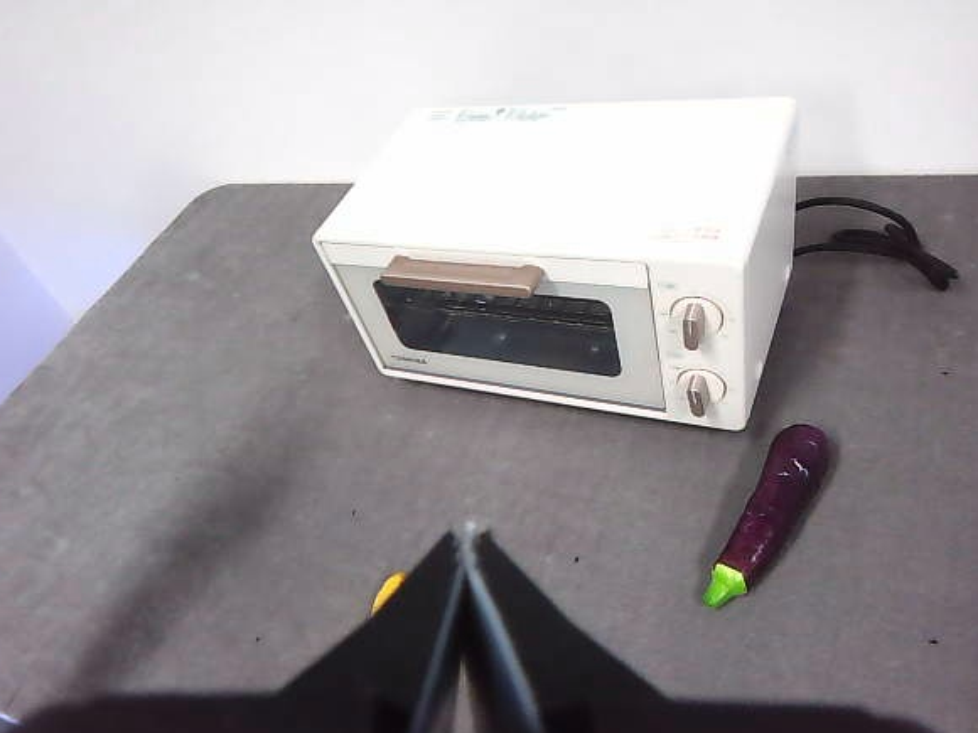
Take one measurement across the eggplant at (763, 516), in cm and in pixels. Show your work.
Physical span ≈ 3.6 cm
Opposite edges: (746, 509), (792, 530)
Span in pixels = √((792 − 746)² + (530 − 509)²) = 51 px
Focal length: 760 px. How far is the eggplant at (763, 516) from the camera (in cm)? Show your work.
Distance = focal length × physical span ÷ span in pixels = 760 × 3.6 ÷ 51 = 53.6 cm
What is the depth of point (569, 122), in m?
0.668
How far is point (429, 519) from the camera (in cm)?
67.4
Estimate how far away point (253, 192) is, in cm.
115.2
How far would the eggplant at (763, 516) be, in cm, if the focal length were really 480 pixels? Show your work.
Distance = focal length × physical span ÷ span in pixels = 480 × 3.6 ÷ 51 = 33.9 cm
